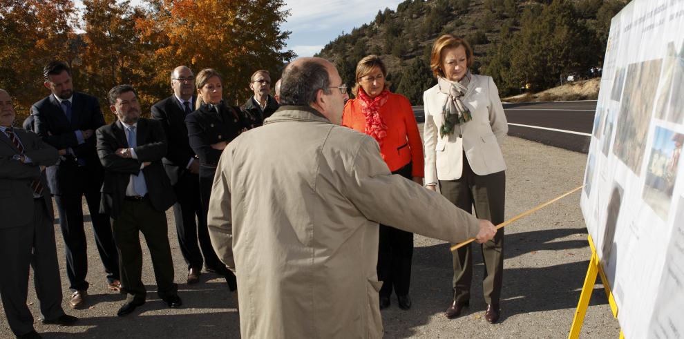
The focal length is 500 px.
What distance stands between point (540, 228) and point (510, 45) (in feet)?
180

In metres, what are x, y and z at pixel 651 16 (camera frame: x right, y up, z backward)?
(1.28, 0.63, -2.07)

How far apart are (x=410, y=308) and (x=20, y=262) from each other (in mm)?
3204

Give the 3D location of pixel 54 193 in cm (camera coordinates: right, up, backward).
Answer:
(-271, -23, -472)

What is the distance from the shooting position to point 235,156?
222cm

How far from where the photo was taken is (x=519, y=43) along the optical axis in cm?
5197

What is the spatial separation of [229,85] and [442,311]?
23.1 metres

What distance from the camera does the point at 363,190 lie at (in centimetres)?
203

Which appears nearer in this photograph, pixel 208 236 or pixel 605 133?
pixel 605 133

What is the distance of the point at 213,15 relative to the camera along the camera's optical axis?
24297mm

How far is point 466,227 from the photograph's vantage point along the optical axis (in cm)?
233

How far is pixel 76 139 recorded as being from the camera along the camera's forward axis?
4.68 metres

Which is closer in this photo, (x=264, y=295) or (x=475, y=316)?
(x=264, y=295)

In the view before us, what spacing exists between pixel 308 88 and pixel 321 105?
96mm

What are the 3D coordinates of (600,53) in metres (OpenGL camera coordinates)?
(25.46, 11.45, -49.41)

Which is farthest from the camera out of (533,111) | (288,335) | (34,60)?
(533,111)

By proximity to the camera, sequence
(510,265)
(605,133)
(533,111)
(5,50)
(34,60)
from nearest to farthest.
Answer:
1. (605,133)
2. (510,265)
3. (5,50)
4. (34,60)
5. (533,111)

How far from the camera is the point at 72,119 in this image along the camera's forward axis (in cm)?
479

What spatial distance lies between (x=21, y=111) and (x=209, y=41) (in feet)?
28.5

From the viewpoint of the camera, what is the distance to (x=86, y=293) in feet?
16.0

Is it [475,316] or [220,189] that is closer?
[220,189]

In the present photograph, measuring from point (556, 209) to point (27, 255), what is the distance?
624 centimetres

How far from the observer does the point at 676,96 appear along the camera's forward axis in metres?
1.63
